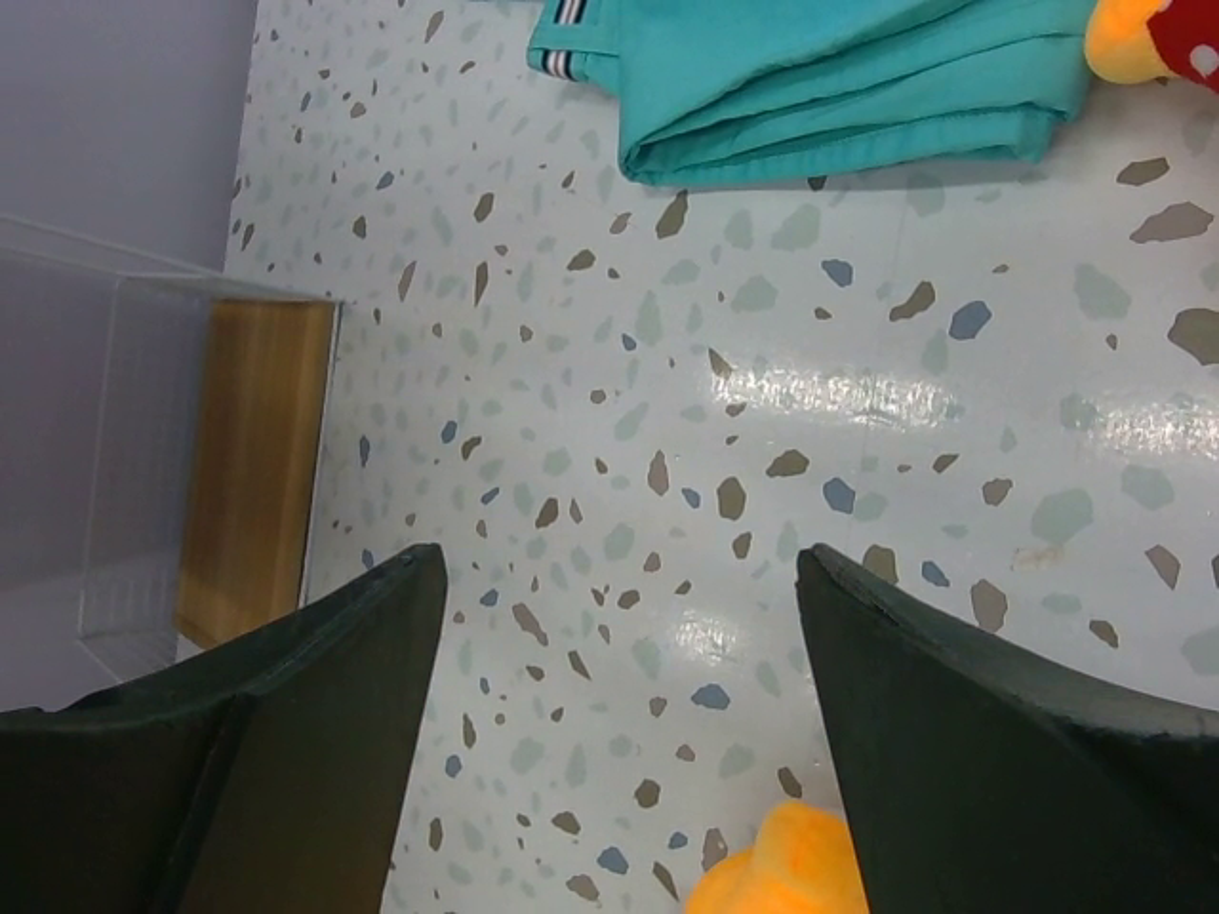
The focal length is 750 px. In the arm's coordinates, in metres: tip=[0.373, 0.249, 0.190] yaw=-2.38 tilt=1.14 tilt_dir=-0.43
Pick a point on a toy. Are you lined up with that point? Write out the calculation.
Toy: pixel (802, 871)
Spot straight below the gripper: (907, 563)
Offset right in the picture ≈ -0.015 m
Offset up in the picture ≈ -0.095 m
Picture right, in the arm's axes = (cos(yaw), sin(yaw)) = (cos(-2.38), sin(-2.38)) = (-0.724, -0.690)
Picture up, in the arm's axes = (-sin(yaw), cos(yaw)) = (0.690, -0.724)
Move = offset right × picture right + offset up × picture up = -0.015 × (-0.724, -0.690) + (-0.095) × (0.690, -0.724) = (-0.055, 0.079) m
Target = tip + move = (0.373, 0.249) + (-0.055, 0.079) = (0.318, 0.328) m
Length of the move = √((-0.055)² + 0.079²) = 0.096 m
Lined up (within 0.02 m)? 0.096 ≥ 0.02, so no
